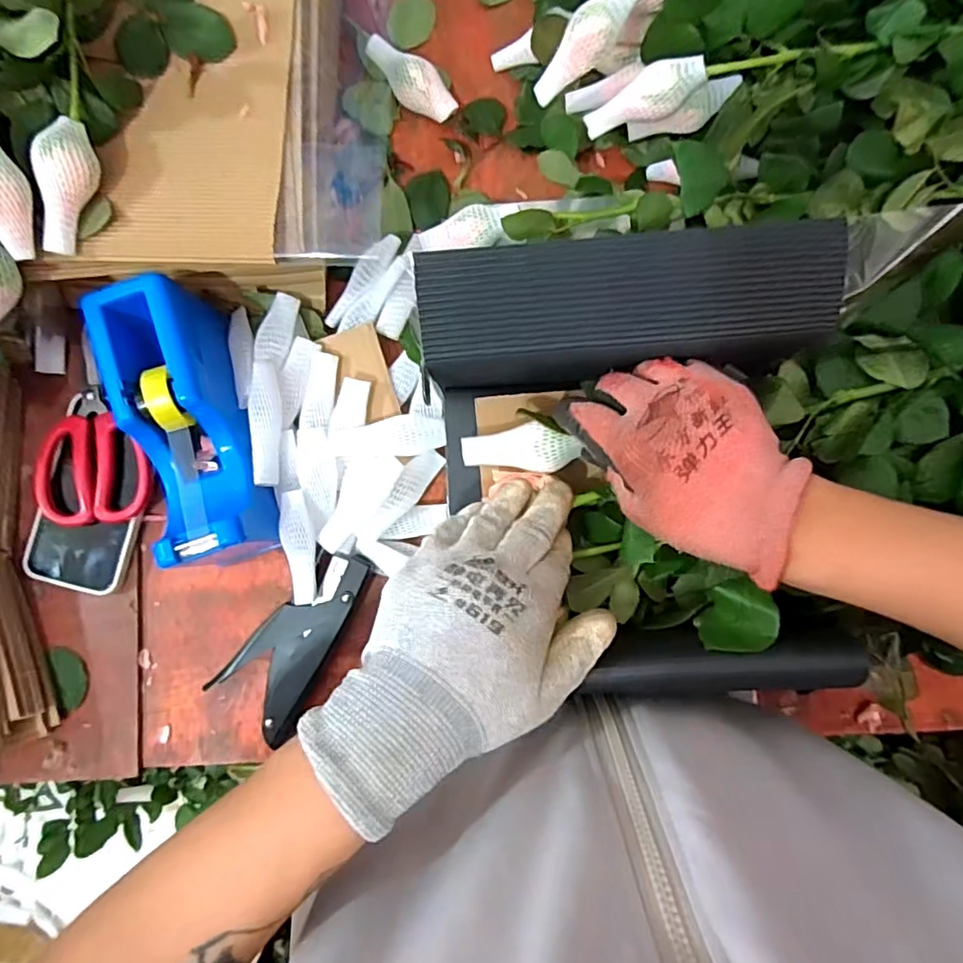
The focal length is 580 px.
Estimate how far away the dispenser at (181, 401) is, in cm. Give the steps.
Edge pixels: (142, 275), (227, 556)
Real size ≈ 21.1 cm
Size in the image = √((227 - 142)² + (556 - 275)²) = 294 px
Depth = focal length × real size / size in the image = 580 × 21.1 / 294 = 41.6 cm
